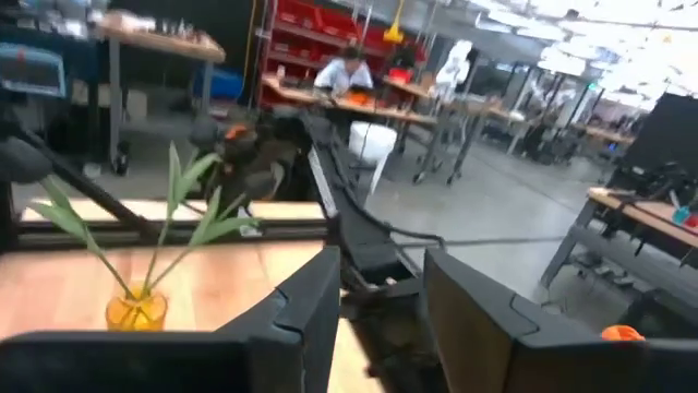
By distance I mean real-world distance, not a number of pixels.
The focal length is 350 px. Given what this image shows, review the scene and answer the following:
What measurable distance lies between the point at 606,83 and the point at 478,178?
7.309 ft

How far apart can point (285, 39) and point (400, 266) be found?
167.59 inches

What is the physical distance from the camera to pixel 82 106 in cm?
239.3

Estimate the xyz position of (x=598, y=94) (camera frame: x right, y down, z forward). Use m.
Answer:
(3.503, -1.469, 4.939)

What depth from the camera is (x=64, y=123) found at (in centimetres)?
232.0

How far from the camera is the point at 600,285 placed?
2.569m

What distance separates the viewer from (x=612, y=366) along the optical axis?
0.039 m

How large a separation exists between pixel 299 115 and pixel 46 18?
2.457 meters

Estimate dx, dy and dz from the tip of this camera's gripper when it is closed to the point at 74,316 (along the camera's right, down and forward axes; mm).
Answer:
(-424, 158, 411)

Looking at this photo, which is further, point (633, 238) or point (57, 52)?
point (633, 238)

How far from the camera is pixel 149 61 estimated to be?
298.4cm

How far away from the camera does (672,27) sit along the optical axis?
422.0 centimetres

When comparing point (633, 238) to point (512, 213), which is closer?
point (633, 238)

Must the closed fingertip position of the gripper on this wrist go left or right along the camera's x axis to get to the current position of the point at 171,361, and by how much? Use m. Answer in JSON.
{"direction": "left", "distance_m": 0.028}

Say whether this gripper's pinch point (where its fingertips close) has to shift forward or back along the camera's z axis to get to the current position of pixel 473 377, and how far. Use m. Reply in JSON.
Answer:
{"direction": "back", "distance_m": 0.037}

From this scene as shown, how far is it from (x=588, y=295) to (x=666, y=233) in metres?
0.790

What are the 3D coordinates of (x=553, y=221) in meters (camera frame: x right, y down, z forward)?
(2.357, 0.267, 4.073)

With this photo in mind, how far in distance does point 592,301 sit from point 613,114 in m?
3.540

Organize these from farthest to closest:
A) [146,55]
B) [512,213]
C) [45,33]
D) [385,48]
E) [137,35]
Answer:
[385,48], [512,213], [146,55], [137,35], [45,33]

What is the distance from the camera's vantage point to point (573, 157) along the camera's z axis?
541.6cm

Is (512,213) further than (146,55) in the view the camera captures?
Yes

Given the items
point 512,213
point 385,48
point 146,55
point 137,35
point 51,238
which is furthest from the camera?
point 385,48

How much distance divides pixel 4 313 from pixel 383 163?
3030mm

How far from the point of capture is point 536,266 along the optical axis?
2.941 m

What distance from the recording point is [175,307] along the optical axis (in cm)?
58.5

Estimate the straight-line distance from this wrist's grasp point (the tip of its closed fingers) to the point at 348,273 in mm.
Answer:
279

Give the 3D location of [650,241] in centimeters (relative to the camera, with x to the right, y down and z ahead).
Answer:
(202.6, 29.5, 235.6)
